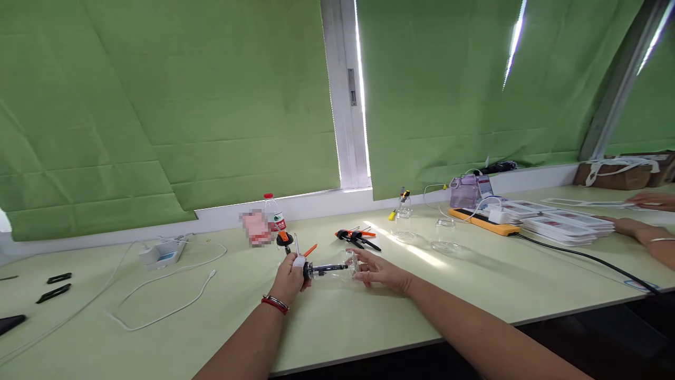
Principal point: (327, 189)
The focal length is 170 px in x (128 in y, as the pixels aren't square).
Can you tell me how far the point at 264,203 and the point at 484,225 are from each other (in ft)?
2.58

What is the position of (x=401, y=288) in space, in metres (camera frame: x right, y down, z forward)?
(0.140, 0.248, 0.319)

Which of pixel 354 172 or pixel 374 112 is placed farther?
pixel 354 172

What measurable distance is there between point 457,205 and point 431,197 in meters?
0.12

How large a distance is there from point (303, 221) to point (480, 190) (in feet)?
3.04

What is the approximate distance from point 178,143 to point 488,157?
4.874 feet

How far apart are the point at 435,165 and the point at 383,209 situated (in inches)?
15.86

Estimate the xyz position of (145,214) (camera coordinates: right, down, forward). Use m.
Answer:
(-0.806, 0.147, 0.746)

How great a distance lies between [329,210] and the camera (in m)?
0.82

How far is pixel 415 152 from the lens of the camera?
79.1 centimetres

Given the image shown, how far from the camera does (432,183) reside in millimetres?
869

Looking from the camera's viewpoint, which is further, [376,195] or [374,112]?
[376,195]

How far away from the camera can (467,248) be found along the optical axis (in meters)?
0.48

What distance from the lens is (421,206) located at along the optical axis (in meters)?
0.84

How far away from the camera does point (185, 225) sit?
0.77 m

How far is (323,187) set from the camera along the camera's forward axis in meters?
0.83

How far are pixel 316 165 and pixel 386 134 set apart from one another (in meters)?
0.35

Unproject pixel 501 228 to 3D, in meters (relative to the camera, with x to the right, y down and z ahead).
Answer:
(0.561, 0.164, 0.544)

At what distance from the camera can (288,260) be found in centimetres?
37.3

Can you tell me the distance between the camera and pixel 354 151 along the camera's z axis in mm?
825
